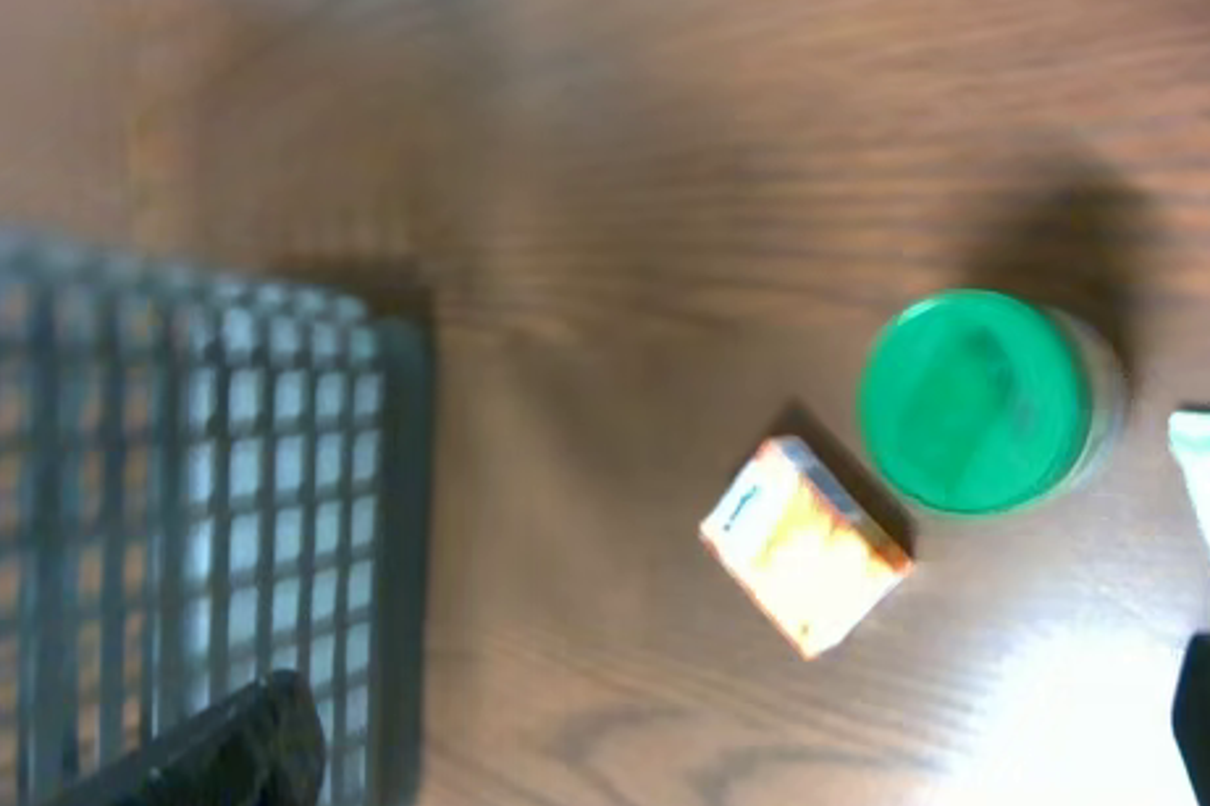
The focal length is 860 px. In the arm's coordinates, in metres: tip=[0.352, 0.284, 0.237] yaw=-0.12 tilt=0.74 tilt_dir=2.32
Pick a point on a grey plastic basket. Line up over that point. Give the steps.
Grey plastic basket: at (166, 416)
Spot straight below the gripper: (1136, 531)
Offset right in the image ≈ -0.349 m
Offset up in the image ≈ 0.039 m
Image right, in the arm's axes = (cos(yaw), sin(yaw)) = (cos(-0.12), sin(-0.12)) = (0.993, -0.120)
Image up, in the arm's axes = (-sin(yaw), cos(yaw)) = (0.120, 0.993)
Move = offset right × image right + offset up × image up = -0.349 × (0.993, -0.120) + 0.039 × (0.120, 0.993) = (-0.342, 0.081) m
Target = tip + move = (0.352, 0.284) + (-0.342, 0.081) = (0.010, 0.365) m
Distance to move = √((-0.342)² + 0.081²) = 0.351 m
Lined up before the move (within 0.02 m)? 0.351 ≥ 0.02, so no
